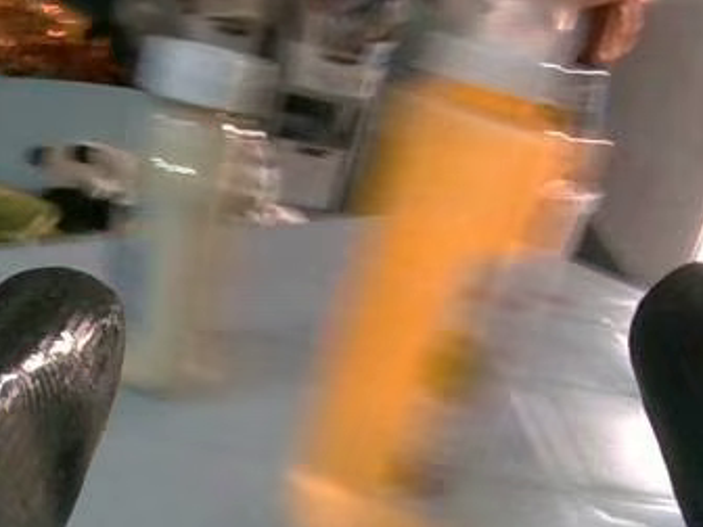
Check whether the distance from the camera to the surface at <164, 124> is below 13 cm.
no
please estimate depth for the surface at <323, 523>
27.7 cm
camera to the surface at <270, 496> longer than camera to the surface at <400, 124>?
yes
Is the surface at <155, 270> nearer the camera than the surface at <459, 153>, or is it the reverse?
the surface at <459, 153>
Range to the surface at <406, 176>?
24.4 cm
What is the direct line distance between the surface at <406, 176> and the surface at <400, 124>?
1.5 cm
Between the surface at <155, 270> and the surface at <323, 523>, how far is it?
11.1 cm
